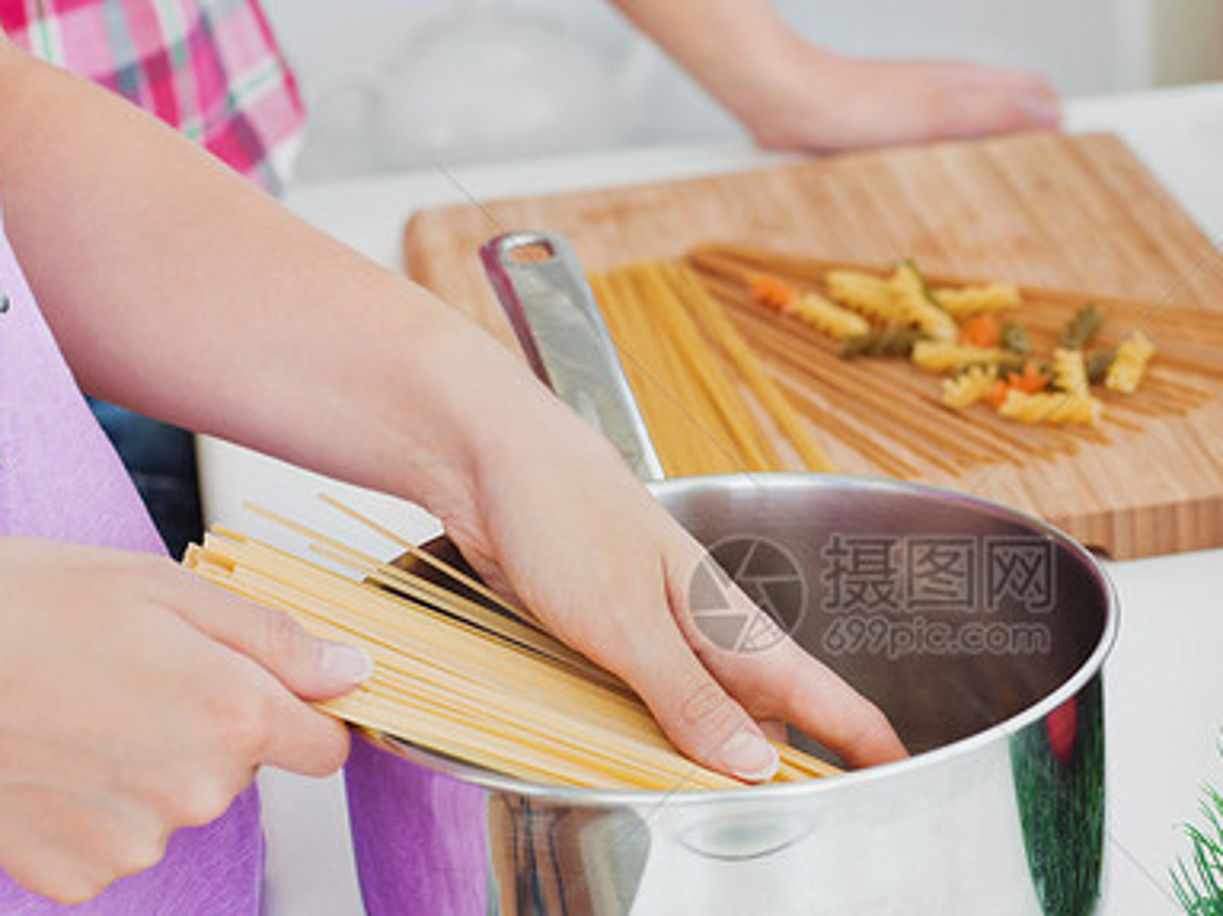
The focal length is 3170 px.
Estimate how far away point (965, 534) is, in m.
0.86
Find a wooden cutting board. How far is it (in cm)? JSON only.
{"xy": [1010, 240], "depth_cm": 131.5}
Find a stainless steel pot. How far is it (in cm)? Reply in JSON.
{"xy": [771, 872], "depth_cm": 73.3}
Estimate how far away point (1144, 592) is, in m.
1.04
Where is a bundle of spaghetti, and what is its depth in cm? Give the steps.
Location: (467, 675)
Opposite edges: (193, 547), (831, 770)
Size in pixels = √((831 - 193)² + (770 - 547)²) = 676 px
Real size ≈ 17.4 cm
Distance from the camera = focal length × real size / size in pixels = 3170 × 17.4 / 676 = 81.6 cm
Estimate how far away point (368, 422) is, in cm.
92.3
